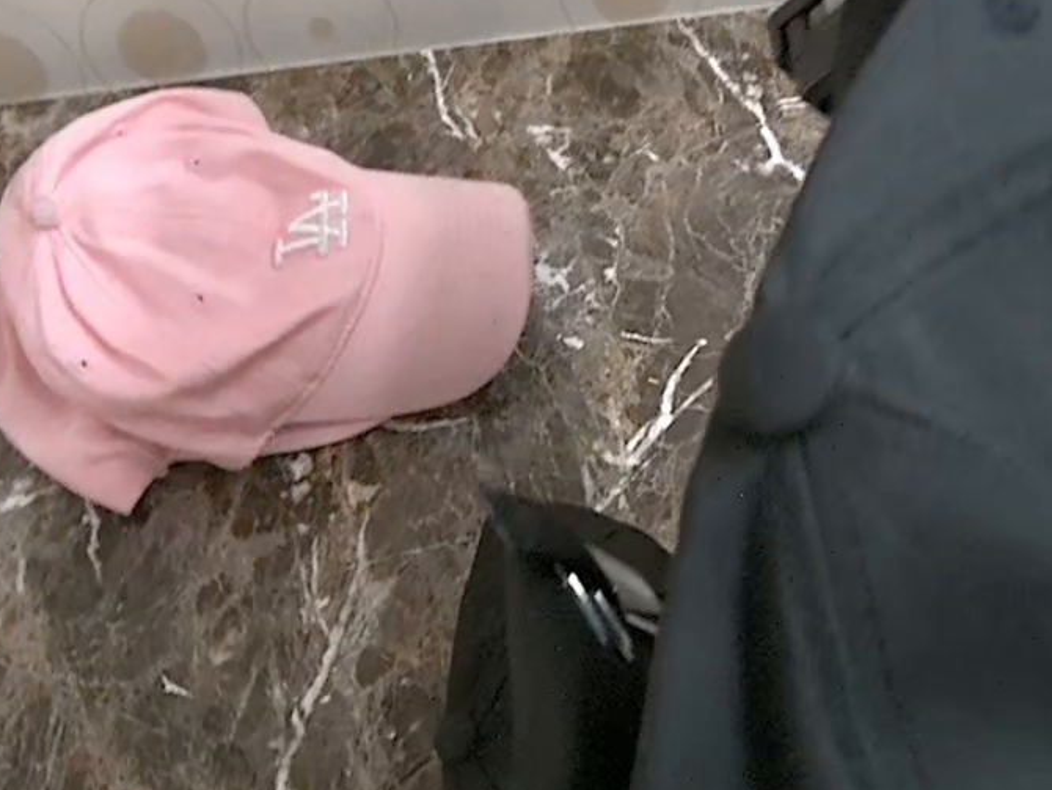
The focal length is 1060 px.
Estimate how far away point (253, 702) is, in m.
0.447
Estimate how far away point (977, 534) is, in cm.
13.2
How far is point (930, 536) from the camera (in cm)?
13.2
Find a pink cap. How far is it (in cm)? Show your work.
Pixel: (234, 299)
Edges: (187, 86), (304, 446)
Size in pixels = sqrt((304 - 187)^2 + (446 - 86)^2) = 379 px
True size ≈ 18.9 cm
Depth = focal length * true size / size in pixels = 1060 * 18.9 / 379 = 52.9 cm
